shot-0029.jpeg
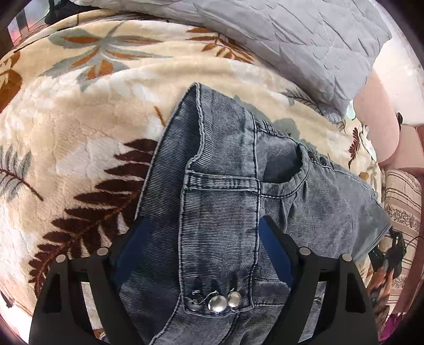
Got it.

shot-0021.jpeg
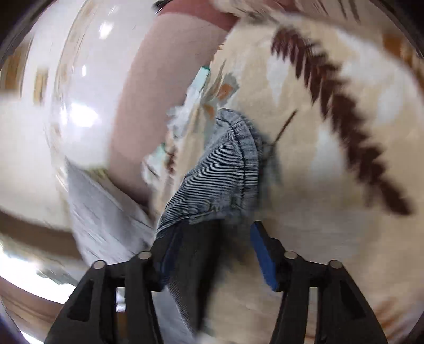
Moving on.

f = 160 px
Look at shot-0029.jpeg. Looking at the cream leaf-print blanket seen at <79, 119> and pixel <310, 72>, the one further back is pixel <310, 72>.
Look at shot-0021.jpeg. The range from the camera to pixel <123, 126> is 41.6 centimetres.
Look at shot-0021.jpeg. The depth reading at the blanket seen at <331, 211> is 8.2 centimetres.
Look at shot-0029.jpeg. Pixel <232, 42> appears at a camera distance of 20.8 centimetres.
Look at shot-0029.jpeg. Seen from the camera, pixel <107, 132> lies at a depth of 13.0 centimetres.
